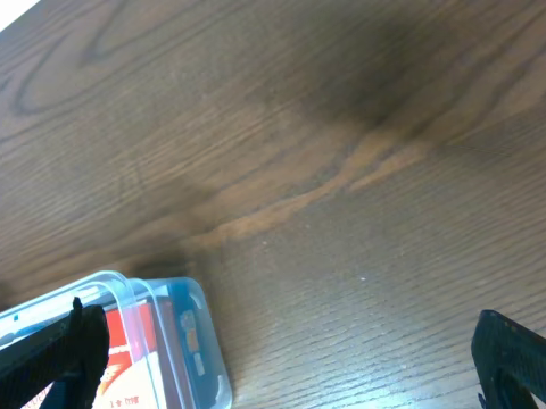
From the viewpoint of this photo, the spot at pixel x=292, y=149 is 29.2 cm away.
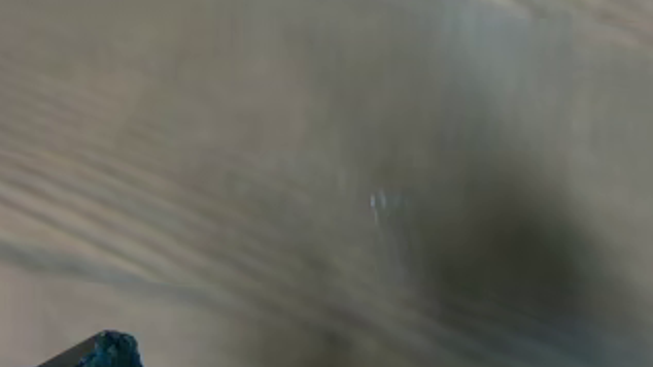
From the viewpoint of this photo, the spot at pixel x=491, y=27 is 31.2 cm away.
